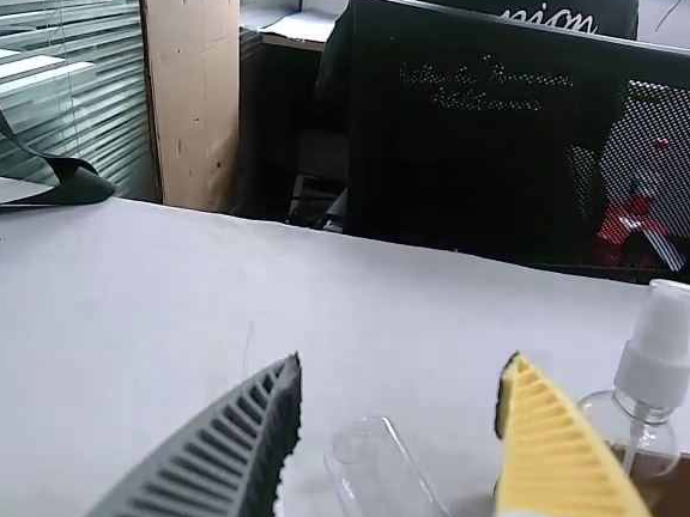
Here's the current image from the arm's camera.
point-to-point distance pixel (552,141)–pixel (286,438) (centimetres) = 59.1
nearest to cam (pixel (171,117)|pixel (552,141)) = pixel (552,141)
range pixel (540,199) to pixel (171,117) (centimetres) = 103.0
